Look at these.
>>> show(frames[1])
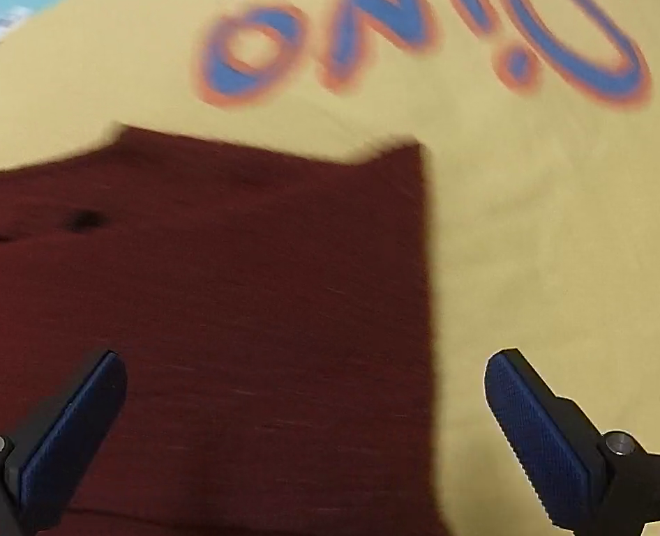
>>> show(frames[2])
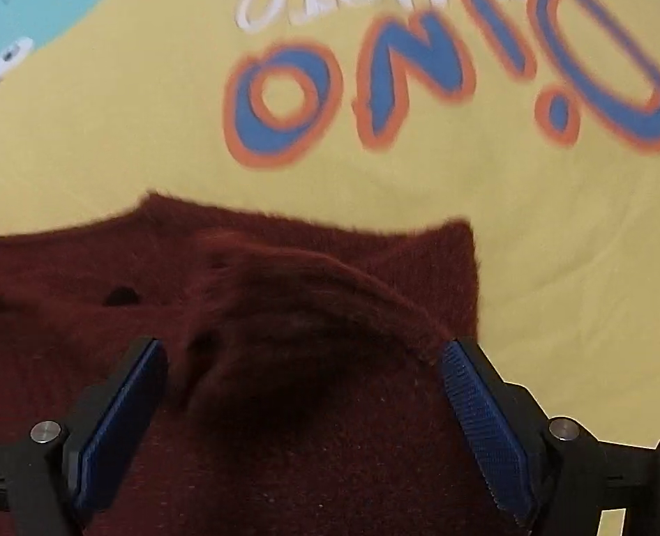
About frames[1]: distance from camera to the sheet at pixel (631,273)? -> approx. 0.187 m
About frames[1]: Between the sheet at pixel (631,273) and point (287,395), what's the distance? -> approx. 0.181 m
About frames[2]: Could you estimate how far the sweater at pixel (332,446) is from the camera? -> approx. 0.164 m
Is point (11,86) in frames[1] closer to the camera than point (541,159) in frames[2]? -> no
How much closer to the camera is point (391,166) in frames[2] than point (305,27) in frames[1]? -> 0.037 m
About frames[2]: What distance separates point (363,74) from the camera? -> approx. 0.259 m
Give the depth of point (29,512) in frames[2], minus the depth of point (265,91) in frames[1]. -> -0.197 m
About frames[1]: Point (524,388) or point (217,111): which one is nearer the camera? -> point (524,388)
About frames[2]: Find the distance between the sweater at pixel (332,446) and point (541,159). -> approx. 0.188 m
